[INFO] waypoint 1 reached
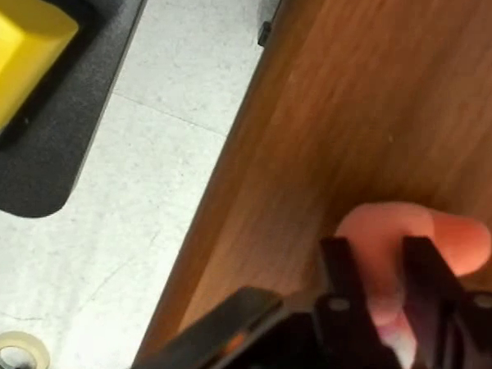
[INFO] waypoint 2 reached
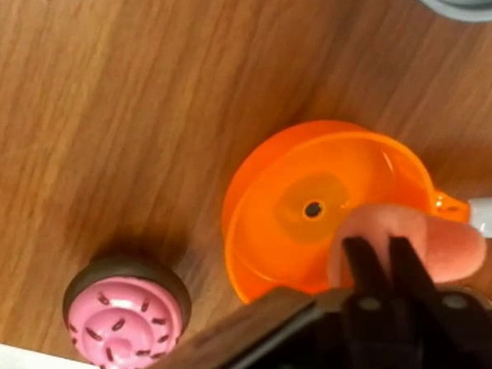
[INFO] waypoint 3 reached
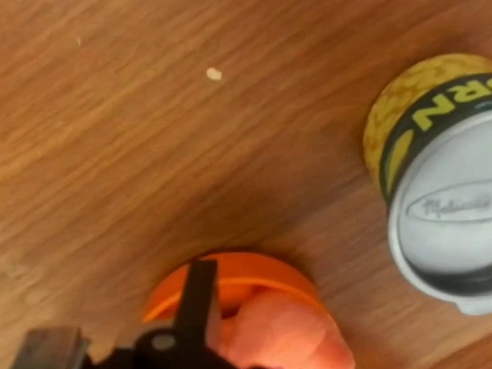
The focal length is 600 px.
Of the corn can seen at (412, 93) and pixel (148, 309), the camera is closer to the corn can seen at (412, 93).
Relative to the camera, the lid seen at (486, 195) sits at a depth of 18 cm.
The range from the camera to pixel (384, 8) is 21 cm.
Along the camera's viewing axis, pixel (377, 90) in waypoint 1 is 17 cm out.
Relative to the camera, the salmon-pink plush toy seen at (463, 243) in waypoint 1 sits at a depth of 17 cm.
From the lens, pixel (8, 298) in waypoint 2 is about 27 cm away.
